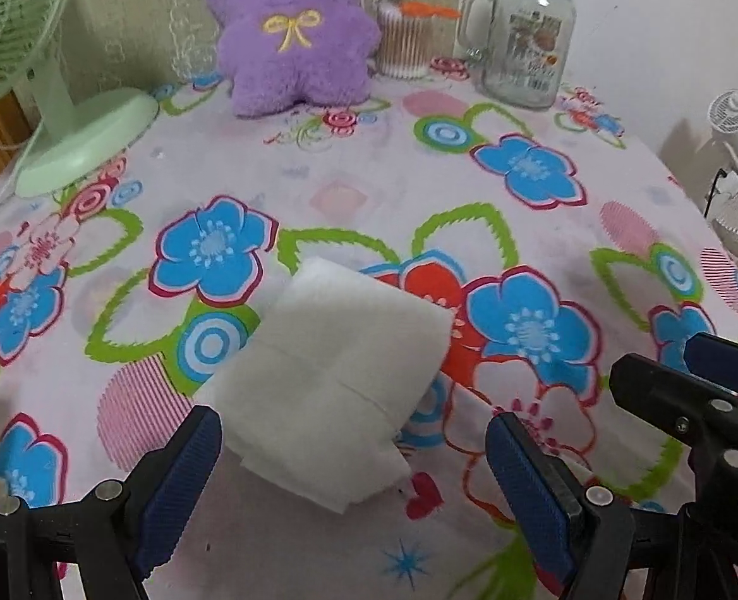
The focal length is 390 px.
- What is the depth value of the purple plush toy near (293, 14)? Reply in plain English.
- The camera sees the purple plush toy near (293, 14) at a depth of 23.5 cm.
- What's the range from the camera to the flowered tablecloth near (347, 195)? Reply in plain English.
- The scene depth at the flowered tablecloth near (347, 195) is 22.5 cm.
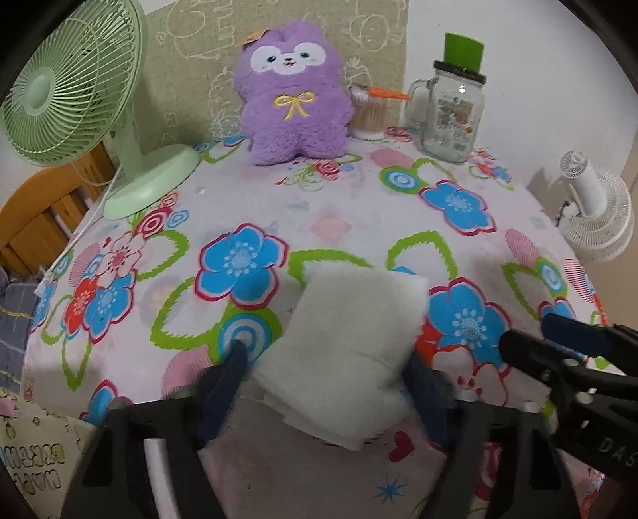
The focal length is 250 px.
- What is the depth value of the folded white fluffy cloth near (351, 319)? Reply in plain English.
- The camera sees the folded white fluffy cloth near (351, 319) at a depth of 11.1 cm.
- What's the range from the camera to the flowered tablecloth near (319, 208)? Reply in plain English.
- The scene depth at the flowered tablecloth near (319, 208) is 21.2 cm.
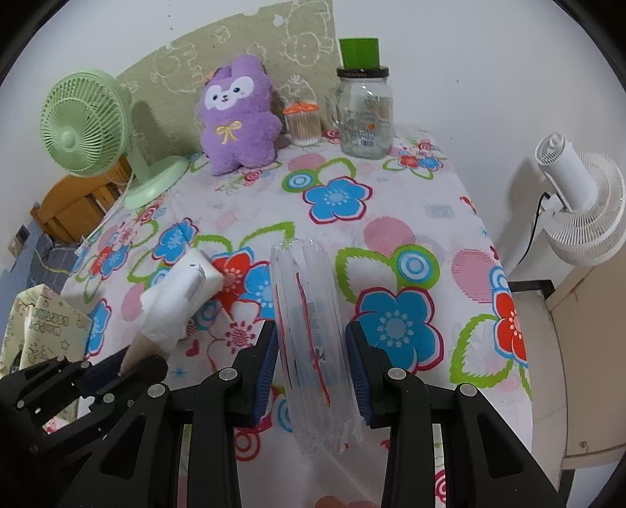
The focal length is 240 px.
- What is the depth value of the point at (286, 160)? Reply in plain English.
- The camera sees the point at (286, 160) at a depth of 35.6 cm.
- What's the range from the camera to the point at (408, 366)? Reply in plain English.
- The scene depth at the point at (408, 366) is 15.8 cm.
